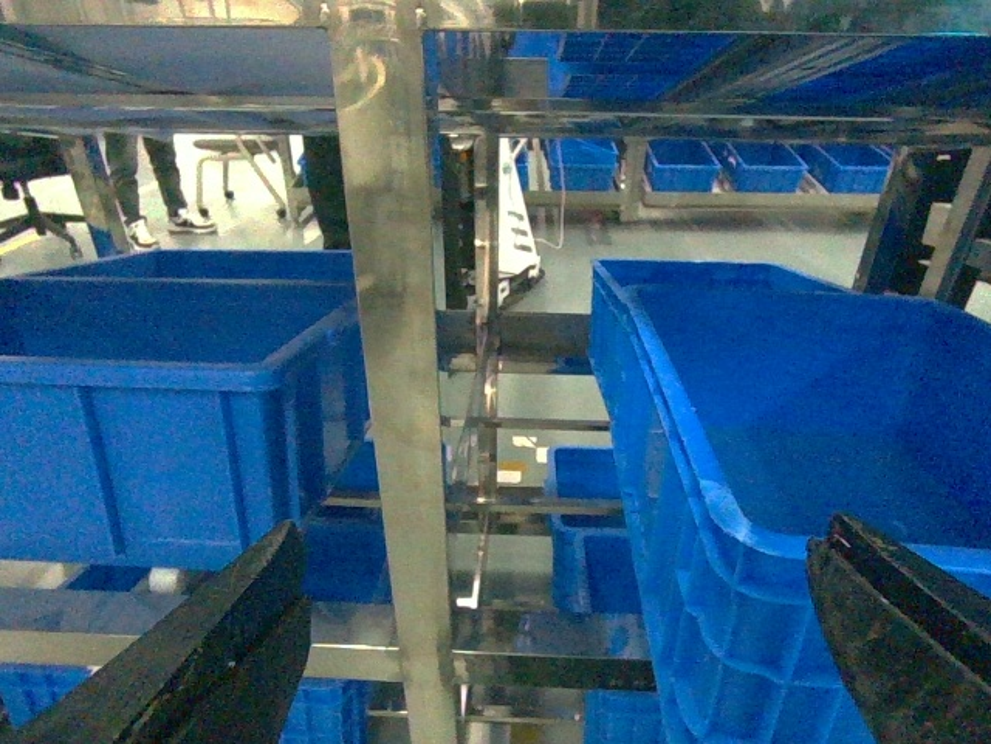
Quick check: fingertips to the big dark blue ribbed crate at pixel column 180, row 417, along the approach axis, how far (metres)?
0.297 m
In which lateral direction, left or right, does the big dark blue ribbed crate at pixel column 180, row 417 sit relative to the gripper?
Left
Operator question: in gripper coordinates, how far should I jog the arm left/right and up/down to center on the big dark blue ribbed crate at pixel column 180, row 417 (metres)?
Left: 0.243 m, down: 0.177 m
